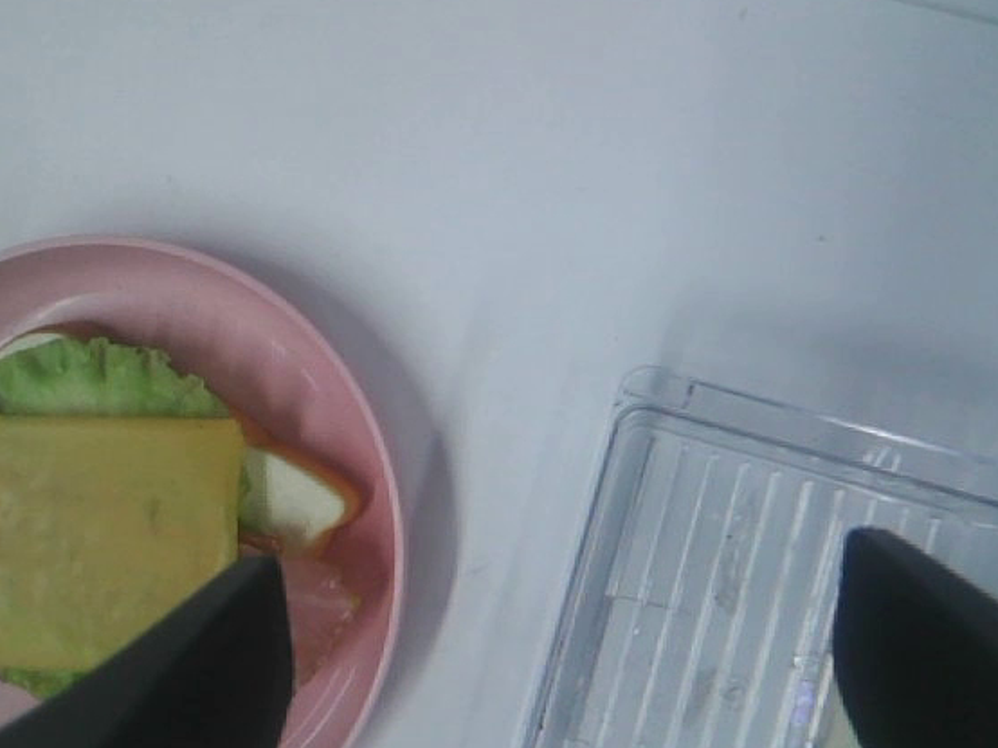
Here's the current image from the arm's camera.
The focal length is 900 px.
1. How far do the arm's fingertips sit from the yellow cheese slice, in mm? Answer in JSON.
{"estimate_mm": 221}
